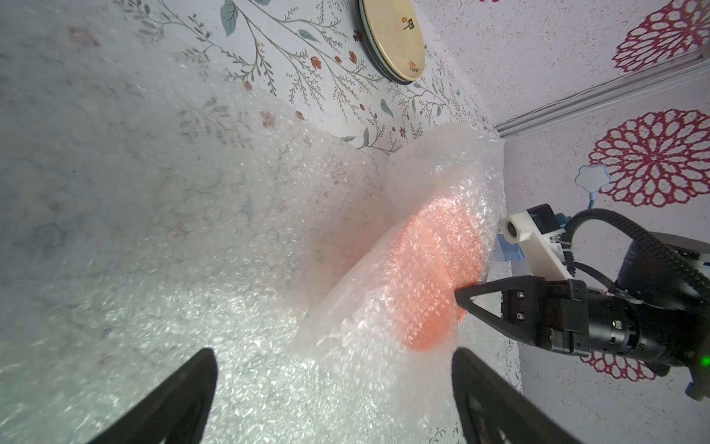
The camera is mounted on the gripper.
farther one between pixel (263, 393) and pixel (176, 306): Pixel (263, 393)
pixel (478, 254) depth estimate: 26.7 cm
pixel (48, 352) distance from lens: 12.9 cm
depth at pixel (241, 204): 20.2 cm
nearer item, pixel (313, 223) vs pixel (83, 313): Pixel (83, 313)
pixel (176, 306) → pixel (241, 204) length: 8.0 cm
